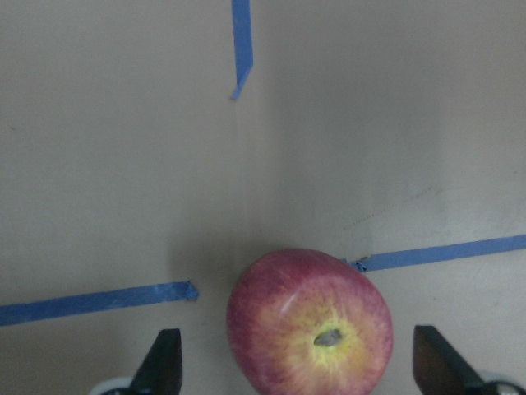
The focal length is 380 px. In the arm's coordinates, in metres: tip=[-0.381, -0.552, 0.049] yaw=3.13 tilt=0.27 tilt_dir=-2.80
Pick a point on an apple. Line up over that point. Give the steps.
Apple: at (309, 327)
Going straight down, the gripper lands at: (294, 335)
Offset right in the picture ≈ 0.004 m
Offset up in the picture ≈ 0.006 m
Picture right, in the arm's axes = (cos(yaw), sin(yaw)) = (cos(3.13), sin(3.13)) = (-1.000, 0.012)
Picture up, in the arm's axes = (-sin(yaw), cos(yaw)) = (-0.012, -1.000)
Move = offset right × picture right + offset up × picture up = 0.004 × (-1.000, 0.012) + 0.006 × (-0.012, -1.000) = (-0.004, -0.006) m
New position = tip + move = (-0.381, -0.552) + (-0.004, -0.006) = (-0.385, -0.558) m
Length of the move = √((-0.004)² + (-0.006)²) = 0.007 m
Lined up already (within 0.02 m)? 0.007 < 0.02, so yes
